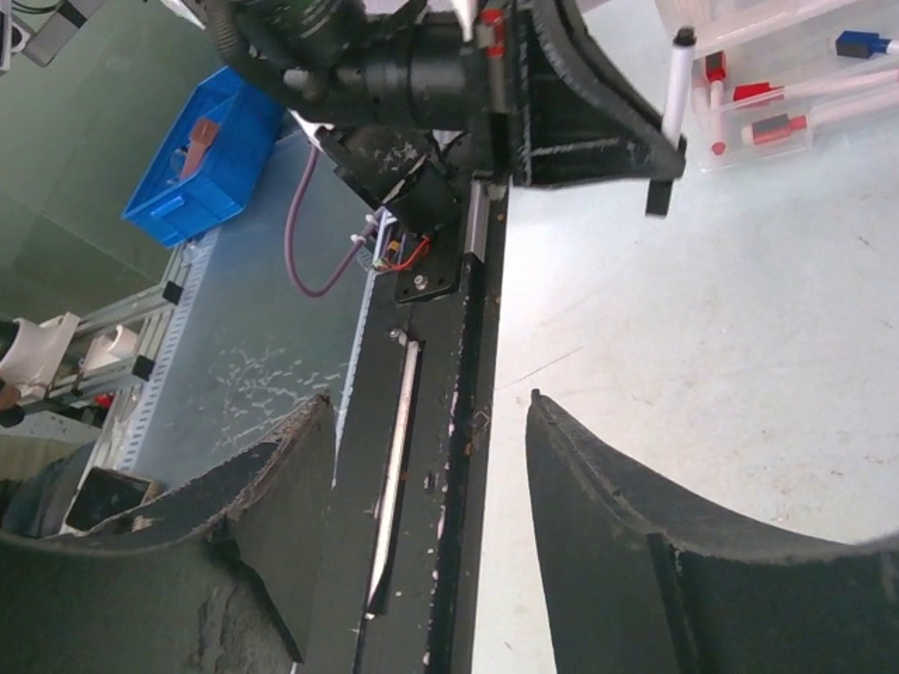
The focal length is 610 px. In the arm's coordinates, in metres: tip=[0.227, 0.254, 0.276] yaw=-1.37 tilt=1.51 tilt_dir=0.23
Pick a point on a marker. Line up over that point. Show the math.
Marker: pixel (776, 127)
Going straight down, the gripper lands at: (693, 600)
Error right in the image: about 0.136 m
Error up in the image: about 0.298 m
Image right, in the arm's axes = (cos(yaw), sin(yaw)) = (cos(-1.37), sin(-1.37)) = (0.199, -0.980)
Image up, in the arm's axes = (-sin(yaw), cos(yaw)) = (0.980, 0.199)
Move = error right * image right + error up * image up = 0.136 * (0.199, -0.980) + 0.298 * (0.980, 0.199) = (0.319, -0.074) m
Goal = tip + move = (0.227, 0.254) + (0.319, -0.074) = (0.546, 0.180) m
Length of the move = sqrt(0.319^2 + (-0.074)^2) = 0.327 m
Lined up before the move (within 0.02 m)? 0.327 >= 0.02, so no
